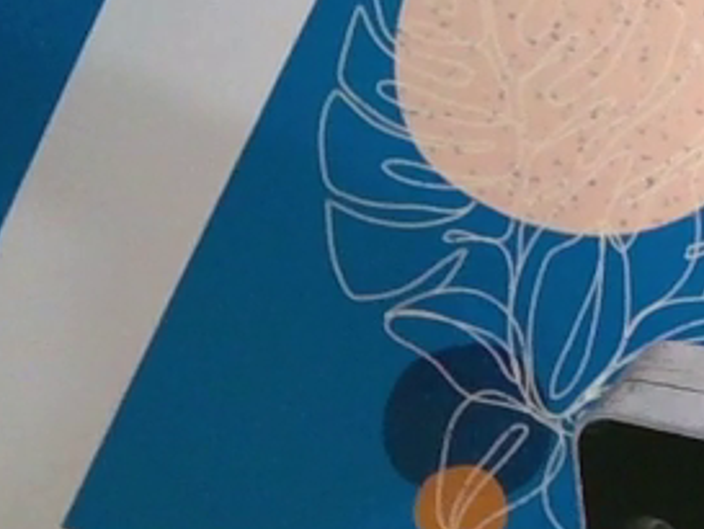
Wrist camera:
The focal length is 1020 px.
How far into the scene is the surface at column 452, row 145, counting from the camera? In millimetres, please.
644 mm
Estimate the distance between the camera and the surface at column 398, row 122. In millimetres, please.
647 mm
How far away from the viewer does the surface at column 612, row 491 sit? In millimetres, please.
134 mm
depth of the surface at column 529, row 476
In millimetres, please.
655 mm
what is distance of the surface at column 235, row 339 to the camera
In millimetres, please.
672 mm
